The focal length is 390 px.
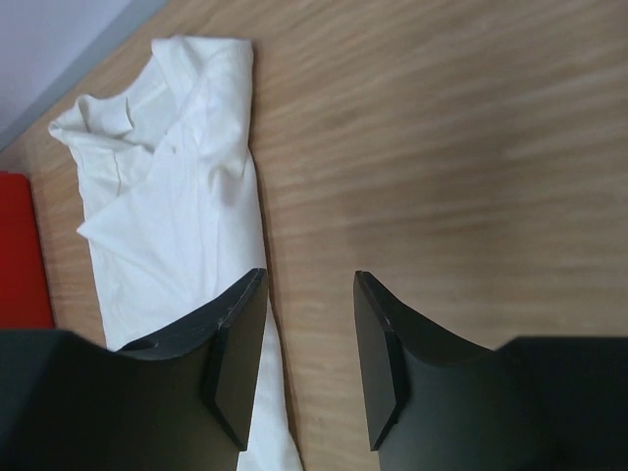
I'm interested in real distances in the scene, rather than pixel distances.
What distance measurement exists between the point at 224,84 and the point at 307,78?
49 millimetres

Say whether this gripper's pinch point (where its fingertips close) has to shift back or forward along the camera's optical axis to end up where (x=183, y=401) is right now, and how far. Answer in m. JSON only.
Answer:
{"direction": "back", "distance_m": 0.089}

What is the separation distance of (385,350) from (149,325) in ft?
0.914

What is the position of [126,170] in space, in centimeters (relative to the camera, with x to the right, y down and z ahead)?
(-15.2, -5.2, 30.7)

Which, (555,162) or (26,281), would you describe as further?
(26,281)

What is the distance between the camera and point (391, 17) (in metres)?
0.170

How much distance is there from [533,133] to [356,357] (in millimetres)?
133

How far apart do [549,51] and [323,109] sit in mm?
101

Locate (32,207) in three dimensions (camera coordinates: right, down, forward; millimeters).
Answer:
(-356, -35, 478)

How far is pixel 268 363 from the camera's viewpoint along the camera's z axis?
229mm

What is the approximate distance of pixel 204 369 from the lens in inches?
2.83

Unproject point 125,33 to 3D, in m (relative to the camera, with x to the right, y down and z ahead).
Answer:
(-0.166, -0.176, 0.332)

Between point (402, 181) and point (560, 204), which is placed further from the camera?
point (402, 181)

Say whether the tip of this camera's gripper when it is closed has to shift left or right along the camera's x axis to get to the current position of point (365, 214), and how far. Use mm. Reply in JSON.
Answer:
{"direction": "right", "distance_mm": 27}

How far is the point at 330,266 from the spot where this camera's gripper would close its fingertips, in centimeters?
5.8

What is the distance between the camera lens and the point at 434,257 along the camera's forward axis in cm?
17.0

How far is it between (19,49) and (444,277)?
0.449m

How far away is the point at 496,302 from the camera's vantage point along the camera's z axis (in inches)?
6.15

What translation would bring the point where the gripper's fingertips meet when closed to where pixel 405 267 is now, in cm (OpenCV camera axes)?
(4.5, -0.3, 3.0)

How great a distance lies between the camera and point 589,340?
0.115ft

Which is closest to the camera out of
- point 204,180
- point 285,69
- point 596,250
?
point 596,250

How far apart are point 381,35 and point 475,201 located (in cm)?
8.6

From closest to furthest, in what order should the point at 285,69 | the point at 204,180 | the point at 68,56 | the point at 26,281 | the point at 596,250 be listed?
the point at 596,250 < the point at 285,69 < the point at 204,180 < the point at 68,56 < the point at 26,281

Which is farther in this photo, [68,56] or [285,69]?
[68,56]

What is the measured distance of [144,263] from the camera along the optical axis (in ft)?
0.979

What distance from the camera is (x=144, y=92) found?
0.289 meters

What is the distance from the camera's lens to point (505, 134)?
0.147 metres
